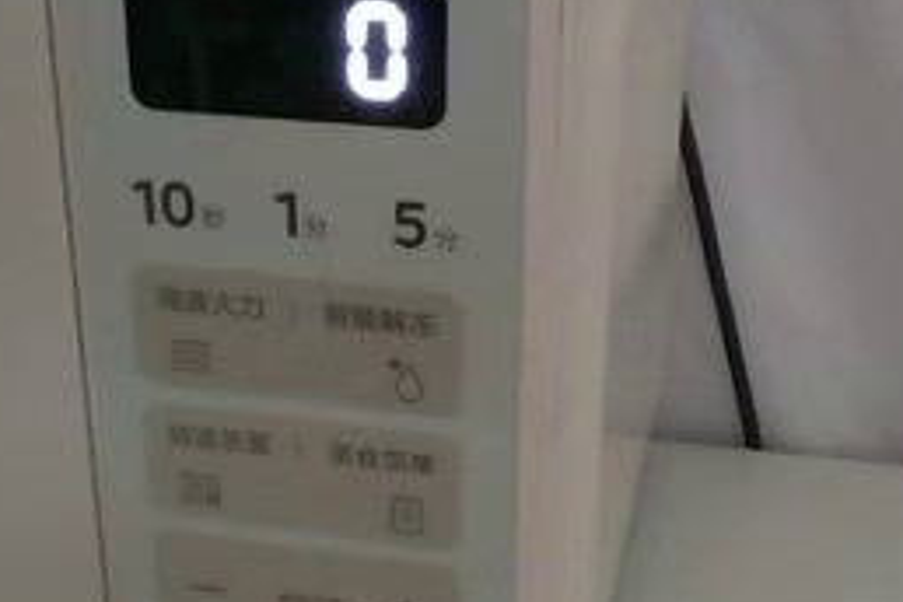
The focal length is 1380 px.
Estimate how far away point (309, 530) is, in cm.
24.6
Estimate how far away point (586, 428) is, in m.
0.290
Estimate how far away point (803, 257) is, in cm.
52.5
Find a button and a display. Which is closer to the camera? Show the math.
Button: at (222, 589), depth: about 25.4 cm
Display: at (222, 40), depth: about 21.6 cm
Depths: 21.6 < 25.4
Closer to the camera: display
